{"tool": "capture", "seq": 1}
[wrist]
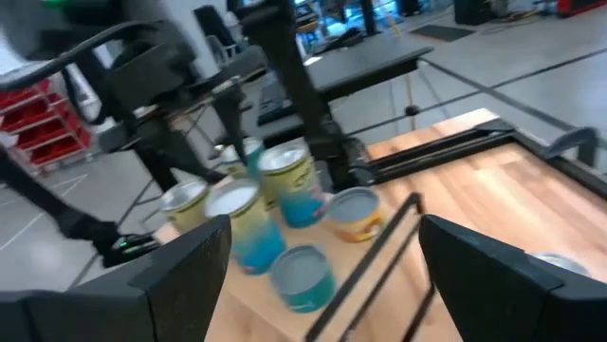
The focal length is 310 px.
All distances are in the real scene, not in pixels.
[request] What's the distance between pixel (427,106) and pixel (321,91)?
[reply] 7 feet
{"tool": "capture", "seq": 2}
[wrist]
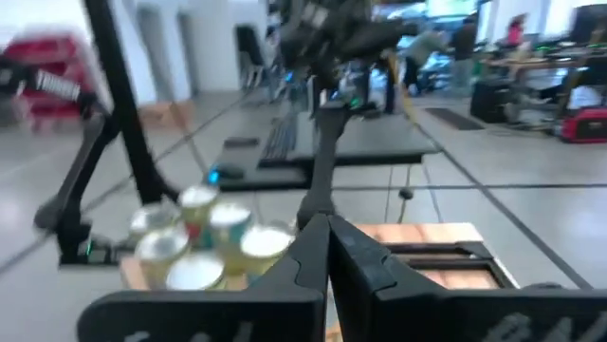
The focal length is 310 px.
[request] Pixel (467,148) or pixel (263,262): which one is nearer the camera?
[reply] pixel (263,262)
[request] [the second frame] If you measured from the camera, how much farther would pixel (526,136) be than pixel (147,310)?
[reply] 13 feet
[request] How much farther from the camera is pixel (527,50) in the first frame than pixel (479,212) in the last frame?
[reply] 2 feet
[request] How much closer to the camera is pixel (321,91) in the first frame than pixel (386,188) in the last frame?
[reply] 6 feet
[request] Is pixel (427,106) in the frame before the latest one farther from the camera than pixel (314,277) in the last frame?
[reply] yes
